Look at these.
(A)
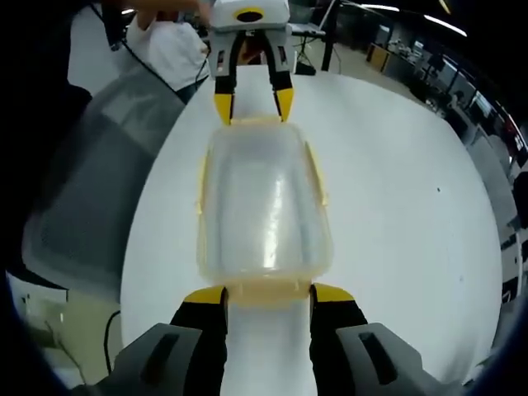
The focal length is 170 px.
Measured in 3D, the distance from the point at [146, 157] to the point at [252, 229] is 26.3 cm.
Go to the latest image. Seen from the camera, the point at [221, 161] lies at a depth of 23.4 cm.
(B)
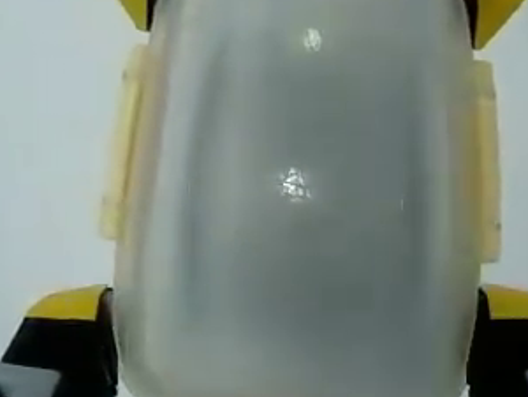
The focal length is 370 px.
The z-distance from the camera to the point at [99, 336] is 8.5 cm.
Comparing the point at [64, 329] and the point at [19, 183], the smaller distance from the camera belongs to the point at [64, 329].
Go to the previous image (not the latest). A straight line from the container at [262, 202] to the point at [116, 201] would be 24.4 cm long.
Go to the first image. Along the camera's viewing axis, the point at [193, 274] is 18.8 cm out.
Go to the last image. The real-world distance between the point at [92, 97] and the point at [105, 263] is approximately 9.1 cm.
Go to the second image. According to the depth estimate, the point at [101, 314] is 9.4 cm from the camera.
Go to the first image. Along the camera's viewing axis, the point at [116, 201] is 21.0 cm out.
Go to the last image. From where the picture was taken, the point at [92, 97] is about 19.3 cm away.
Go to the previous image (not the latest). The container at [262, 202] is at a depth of 20.7 cm.
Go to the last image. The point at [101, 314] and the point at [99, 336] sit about 1.1 cm from each other.
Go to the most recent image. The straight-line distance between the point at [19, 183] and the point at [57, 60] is 8.0 cm.
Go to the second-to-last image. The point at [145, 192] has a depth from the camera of 23.7 cm.
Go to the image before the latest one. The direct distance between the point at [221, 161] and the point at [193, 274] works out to 15.5 cm.
